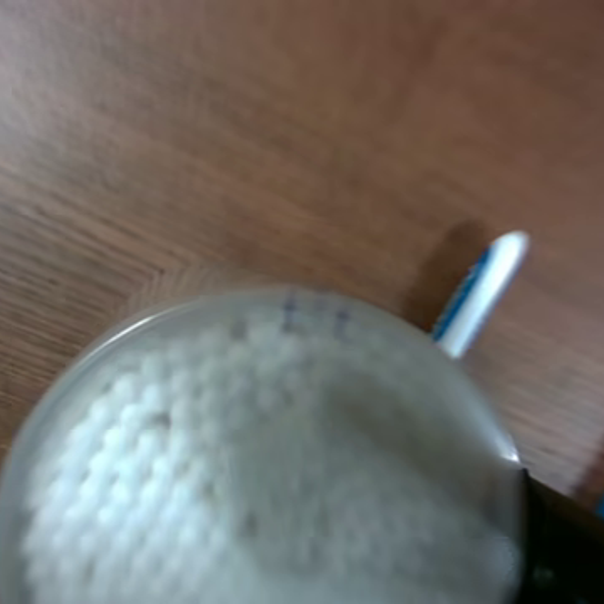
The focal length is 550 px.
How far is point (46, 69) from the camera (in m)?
0.145
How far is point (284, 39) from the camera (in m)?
0.150
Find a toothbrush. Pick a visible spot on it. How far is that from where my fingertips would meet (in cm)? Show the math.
Where the fingertips would meet: at (223, 496), depth: about 9.5 cm
Toothbrush: at (479, 294), depth: about 15.4 cm
Forward = object depth - fingertip depth = 15.4 - 9.5 = 5.9 cm
Right of the fingertips: about 7.2 cm
Down from the fingertips: about -3.6 cm
Straight-line distance = sqrt(forward^2 + right^2 + down^2) = sqrt(5.9^2 + 7.2^2 + (-3.6)^2) = 10.0 cm
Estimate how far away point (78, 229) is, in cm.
15.2
